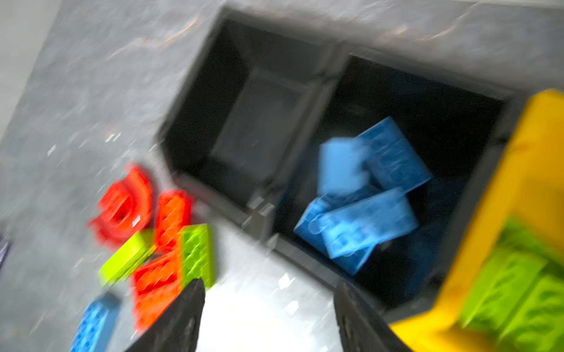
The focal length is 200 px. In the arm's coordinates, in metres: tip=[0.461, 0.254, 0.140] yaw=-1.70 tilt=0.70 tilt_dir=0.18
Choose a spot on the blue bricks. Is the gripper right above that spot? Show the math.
Blue bricks: at (366, 225)
Where the gripper would land: (291, 255)
Offset right in the picture ≈ 0.062 m
Offset up in the picture ≈ 0.024 m
Picture right, in the arm's axes = (cos(yaw), sin(yaw)) = (cos(-1.70), sin(-1.70)) = (-0.129, -0.992)
Picture up, in the arm's axes = (-sin(yaw), cos(yaw)) = (0.992, -0.129)
Move = offset right * picture right + offset up * picture up = 0.062 * (-0.129, -0.992) + 0.024 * (0.992, -0.129) = (0.016, -0.065) m
New position = tip + move = (0.461, 0.254) + (0.016, -0.065) = (0.477, 0.189) m
Distance to move = sqrt(0.016^2 + (-0.065)^2) = 0.067 m
Lined up (within 0.02 m)? 0.067 >= 0.02, so no
